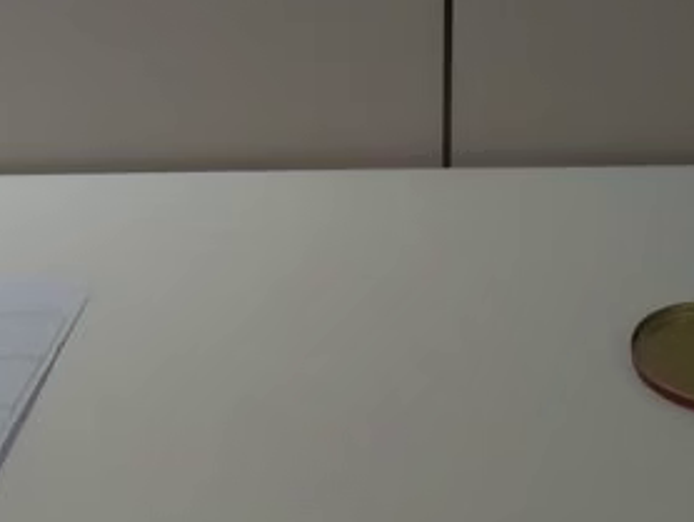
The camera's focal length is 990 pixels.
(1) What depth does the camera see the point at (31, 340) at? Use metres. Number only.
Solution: 0.416
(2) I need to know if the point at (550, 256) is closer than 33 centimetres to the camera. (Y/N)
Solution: N
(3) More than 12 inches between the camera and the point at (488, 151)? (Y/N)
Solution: Y
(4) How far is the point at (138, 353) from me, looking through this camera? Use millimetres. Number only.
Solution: 406
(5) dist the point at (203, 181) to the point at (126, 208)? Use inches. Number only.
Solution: 1.6
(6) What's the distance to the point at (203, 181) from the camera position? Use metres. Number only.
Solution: 0.503
